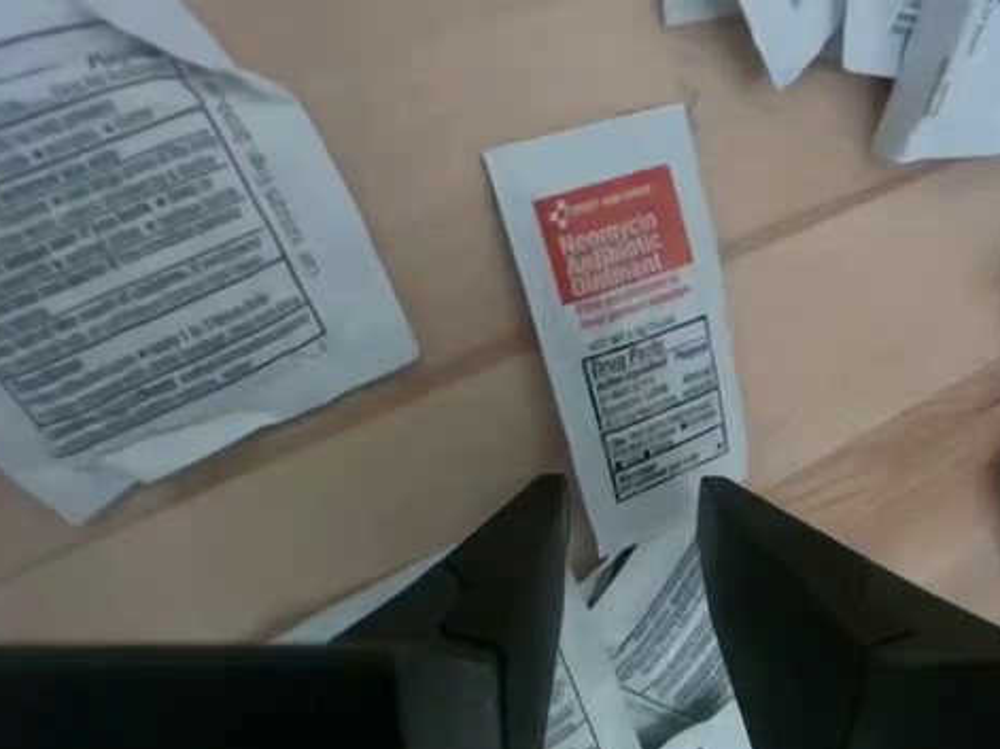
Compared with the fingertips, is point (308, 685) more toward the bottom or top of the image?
Bottom
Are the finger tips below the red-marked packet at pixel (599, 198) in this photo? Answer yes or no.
Yes
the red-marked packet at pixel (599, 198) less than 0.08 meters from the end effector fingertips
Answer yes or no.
Yes
